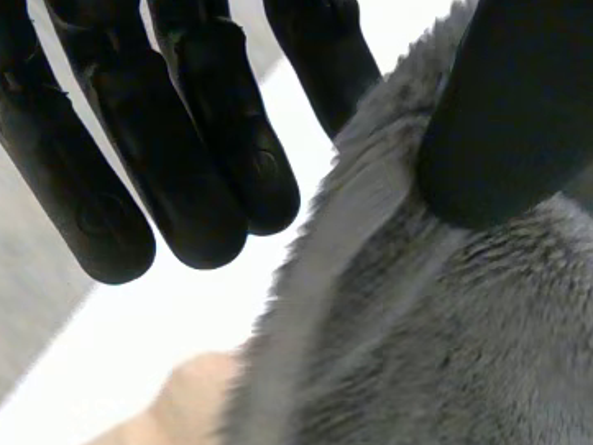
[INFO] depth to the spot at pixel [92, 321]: 26.0 in
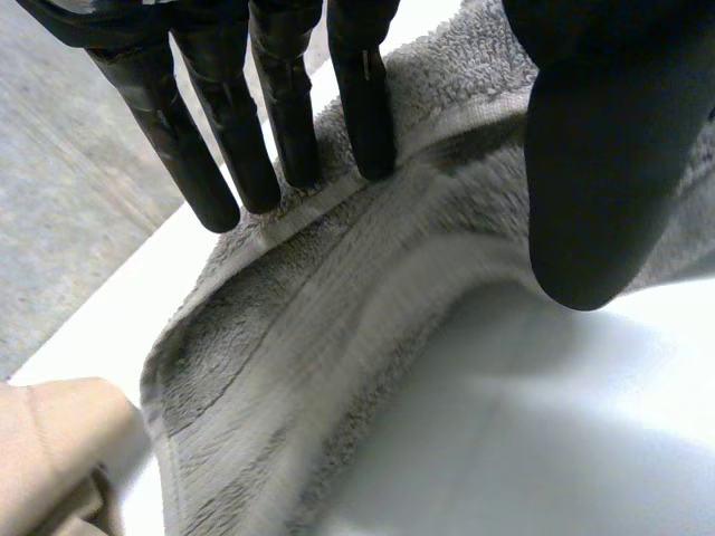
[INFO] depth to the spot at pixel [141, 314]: 17.4 in
